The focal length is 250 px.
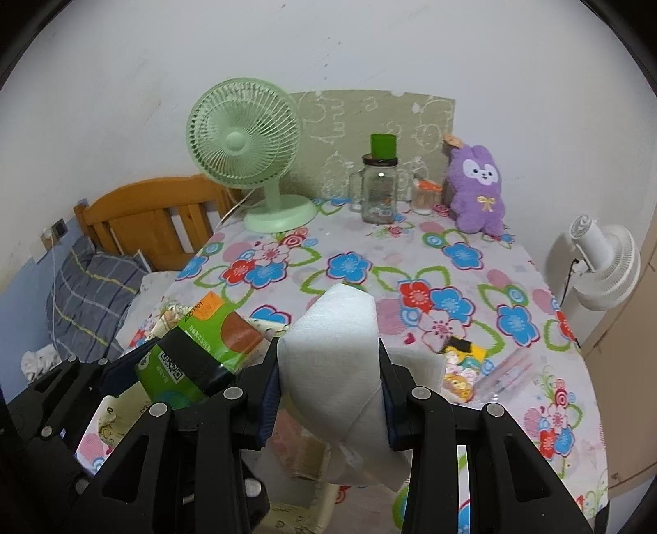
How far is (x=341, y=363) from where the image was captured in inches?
3.51

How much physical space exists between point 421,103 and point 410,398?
2.005 ft

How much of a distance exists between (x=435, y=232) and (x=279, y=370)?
0.481 metres

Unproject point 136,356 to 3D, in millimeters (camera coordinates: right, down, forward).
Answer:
(-113, 45, 114)

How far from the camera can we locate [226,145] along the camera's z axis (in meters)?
0.357

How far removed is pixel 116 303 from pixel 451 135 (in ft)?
3.636

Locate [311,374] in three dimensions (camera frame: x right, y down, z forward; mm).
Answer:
(-6, 35, 90)

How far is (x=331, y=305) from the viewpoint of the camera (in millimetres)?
117

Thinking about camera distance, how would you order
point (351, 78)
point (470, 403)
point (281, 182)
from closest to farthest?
point (470, 403) < point (351, 78) < point (281, 182)

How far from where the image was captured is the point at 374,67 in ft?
1.334

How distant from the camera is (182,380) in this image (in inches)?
4.17

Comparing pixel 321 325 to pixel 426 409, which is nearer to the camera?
pixel 426 409

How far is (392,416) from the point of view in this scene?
0.231ft

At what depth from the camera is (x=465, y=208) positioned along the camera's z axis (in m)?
0.465

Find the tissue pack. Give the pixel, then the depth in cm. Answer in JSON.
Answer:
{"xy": [197, 349], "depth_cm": 11.8}

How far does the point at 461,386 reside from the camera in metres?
0.218

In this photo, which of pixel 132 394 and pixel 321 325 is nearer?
pixel 321 325

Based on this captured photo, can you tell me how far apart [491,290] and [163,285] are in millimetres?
707
